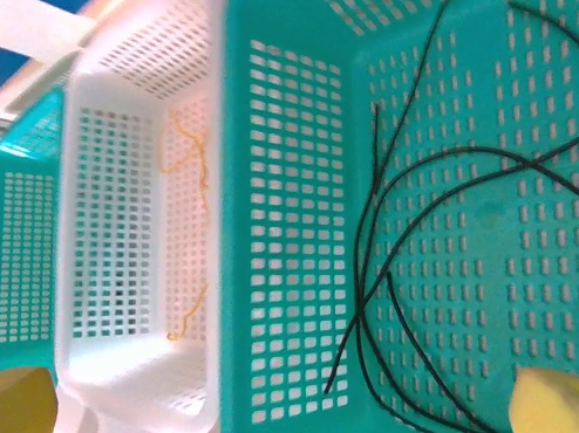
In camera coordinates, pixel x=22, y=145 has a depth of 67.2cm.
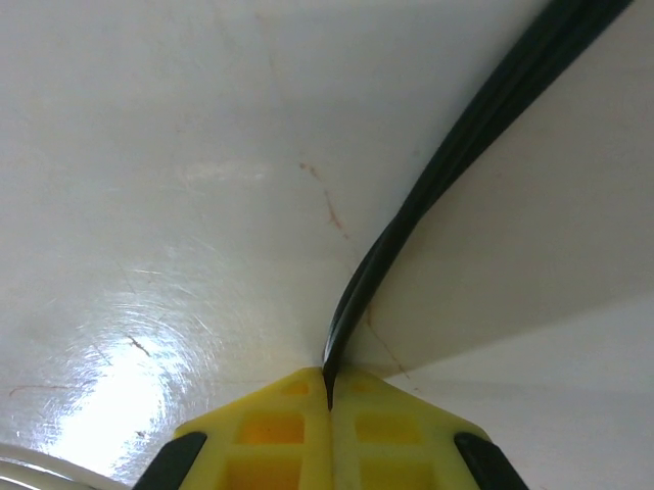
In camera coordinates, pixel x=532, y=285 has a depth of 6.9cm.
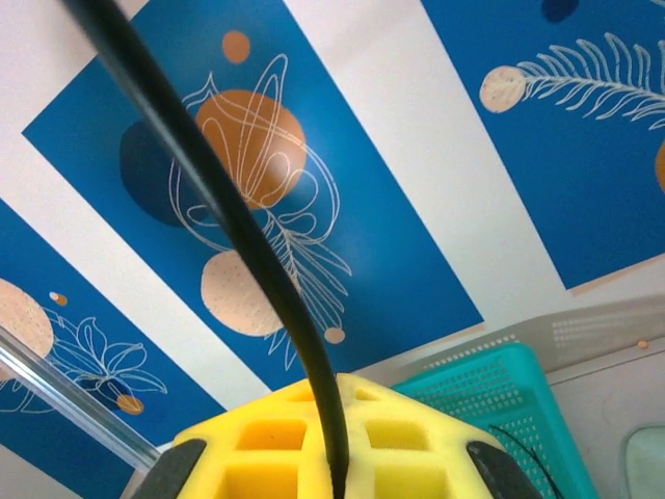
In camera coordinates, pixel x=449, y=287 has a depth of 61.3cm.
